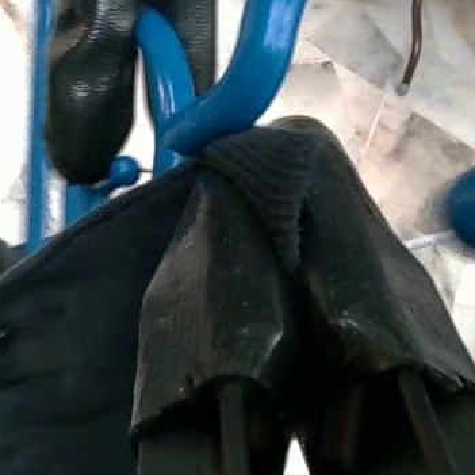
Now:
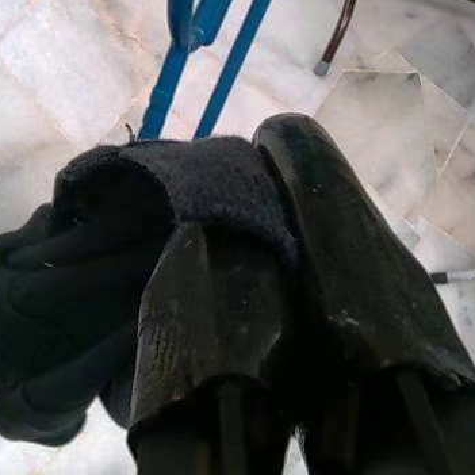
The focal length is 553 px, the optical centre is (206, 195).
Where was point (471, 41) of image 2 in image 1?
[377, 25]
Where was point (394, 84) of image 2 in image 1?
[310, 73]
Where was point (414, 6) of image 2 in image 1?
out of view
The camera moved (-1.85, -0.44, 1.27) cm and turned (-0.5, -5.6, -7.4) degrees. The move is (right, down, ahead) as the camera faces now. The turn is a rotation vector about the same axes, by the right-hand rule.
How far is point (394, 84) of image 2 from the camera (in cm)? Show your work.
Match in image 1: (310, 73)
Lens distortion: small
Without the rotation = (310, 73) rotated by (0.5, 5.6, 7.4) degrees = (383, 83)
Parallax in x = 383 − 394 = -11 px
Pixels from centre = 383 − 206 = 177 px
Depth = (focal length × move right − pixels from centre × move ahead) ÷ parallax = (553 × (-1.85) − 177 × 1.27) ÷ (-11) = (-1023.05 − 224.79) ÷ (-11) = -1247.84 ÷ (-11) = 113.4 cm
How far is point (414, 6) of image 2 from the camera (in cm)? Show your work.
Match in image 1: out of view, so can't triangulate
Depth ≈ 118.1 cm
